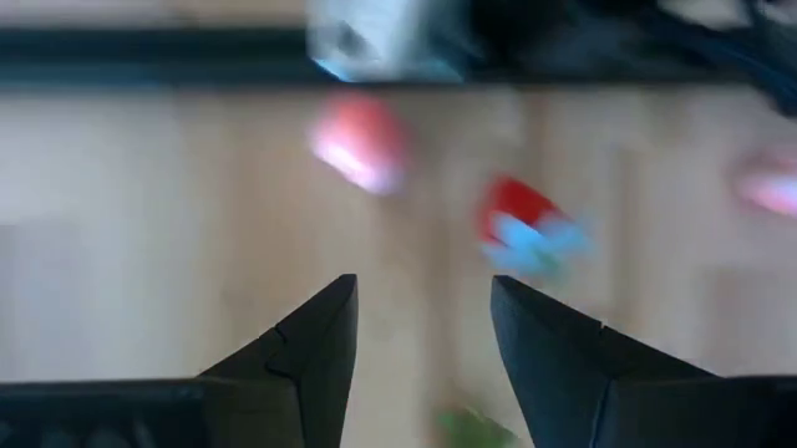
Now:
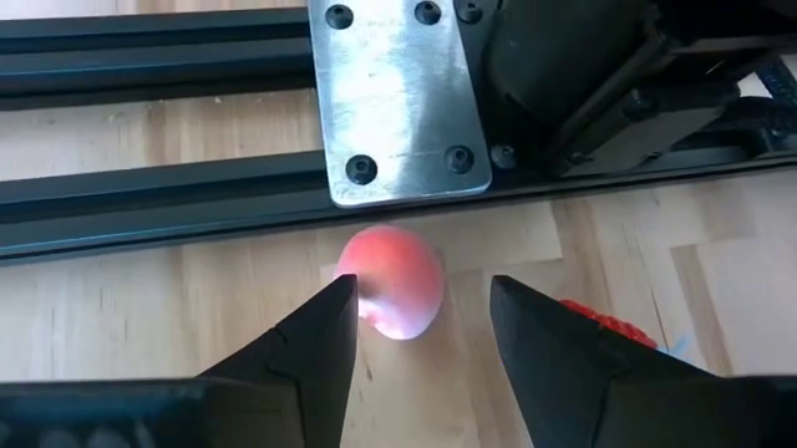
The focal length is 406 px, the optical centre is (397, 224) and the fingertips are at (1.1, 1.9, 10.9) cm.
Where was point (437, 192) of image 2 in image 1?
[414, 75]
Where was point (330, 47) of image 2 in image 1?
out of view
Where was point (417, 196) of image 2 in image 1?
[397, 76]
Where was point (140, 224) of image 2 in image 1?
[155, 74]
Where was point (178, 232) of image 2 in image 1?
[192, 83]
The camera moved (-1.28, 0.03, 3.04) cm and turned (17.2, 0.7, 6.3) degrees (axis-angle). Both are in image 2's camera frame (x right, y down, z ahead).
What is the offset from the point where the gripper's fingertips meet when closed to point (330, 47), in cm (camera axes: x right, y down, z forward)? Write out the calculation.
In image 1: out of view, so can't triangulate
Estimated depth ≈ 13.2 cm
Right of the camera = (x - centre x) * depth / focal length = (330 - 397) * 13.2 / 406 = -2.2 cm
Down from the camera = (y - centre y) * depth / focal length = (47 - 224) * 13.2 / 406 = -5.8 cm
From the fingertips = (right, down, depth) - fingertips = (-2.2, -5.8, 13.2) - (1.1, 1.9, 10.9) = (-3.3, -7.7, 2.3) cm
If I closed now, would that point be between the fingertips? no
